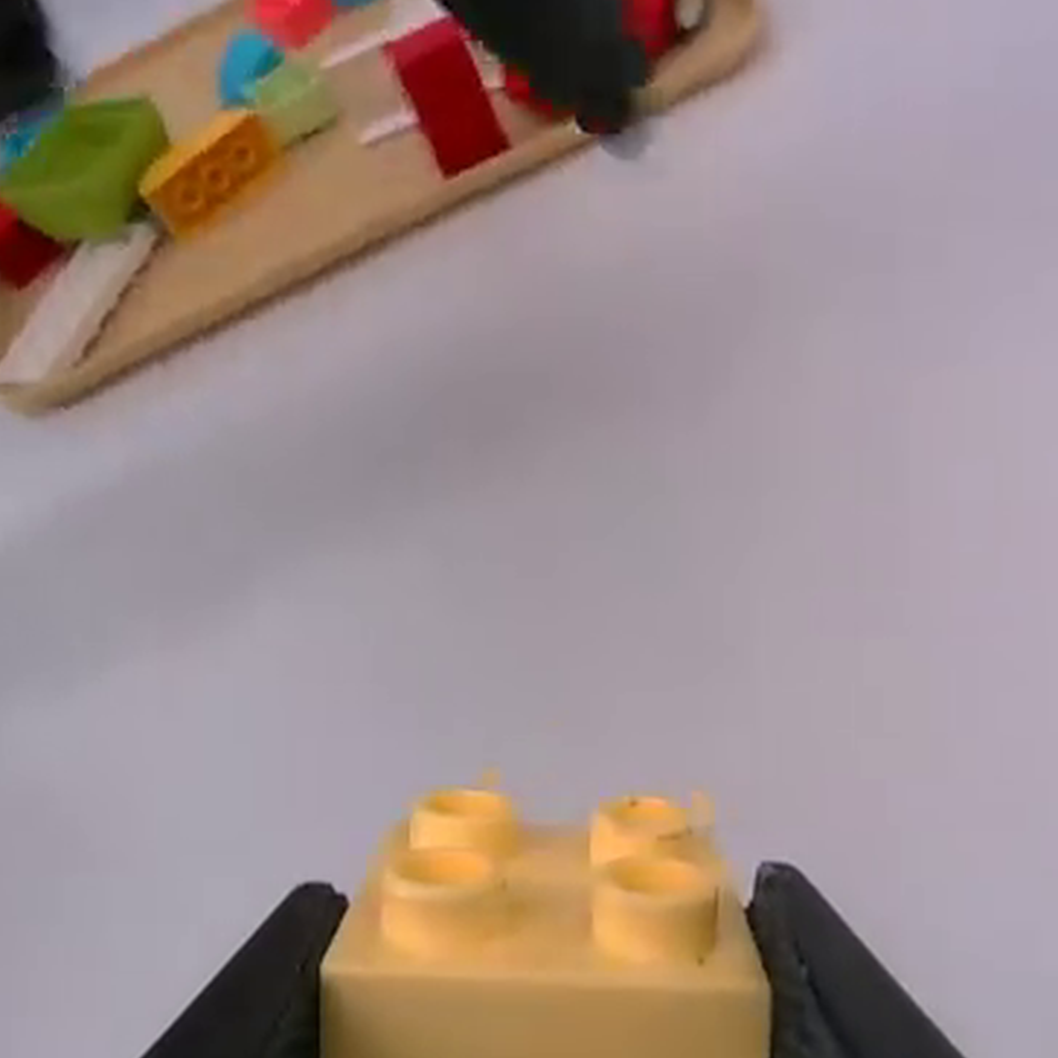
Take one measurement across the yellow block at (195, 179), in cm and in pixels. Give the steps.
Physical size: about 6.4 cm
Edges: (157, 210), (264, 125)
Apparent size = sqrt((264 - 157)^2 + (210 - 125)^2) = 137 px
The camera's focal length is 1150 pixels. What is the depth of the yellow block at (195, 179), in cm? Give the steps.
Depth = focal length * physical size / apparent size = 1150 * 6.4 / 137 = 53.7 cm
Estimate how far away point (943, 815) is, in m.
0.275
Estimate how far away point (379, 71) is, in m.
0.511
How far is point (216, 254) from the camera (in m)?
0.518
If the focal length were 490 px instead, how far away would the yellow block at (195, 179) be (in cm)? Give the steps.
Depth = focal length * physical size / apparent size = 490 * 6.4 / 137 = 22.9 cm
